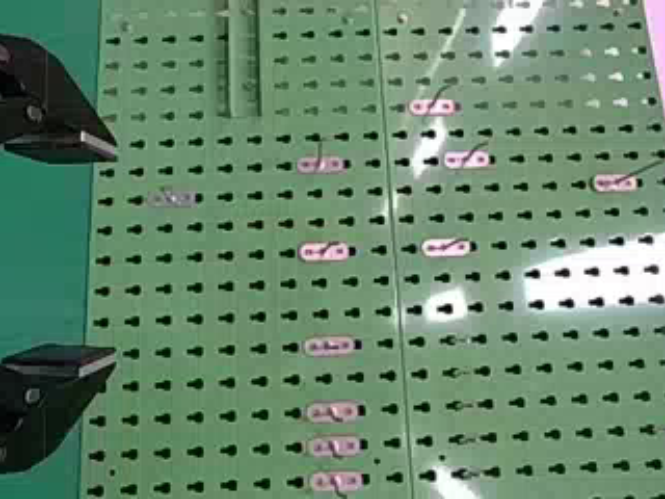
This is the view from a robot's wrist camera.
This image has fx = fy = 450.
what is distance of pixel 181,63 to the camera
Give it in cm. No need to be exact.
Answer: 75 centimeters.
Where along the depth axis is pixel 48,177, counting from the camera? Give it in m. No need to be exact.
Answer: 0.73 meters.
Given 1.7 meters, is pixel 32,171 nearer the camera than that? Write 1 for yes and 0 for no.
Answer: 1
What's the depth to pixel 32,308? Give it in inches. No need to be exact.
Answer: 27 inches.
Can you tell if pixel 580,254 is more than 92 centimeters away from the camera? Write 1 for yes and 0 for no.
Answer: 0
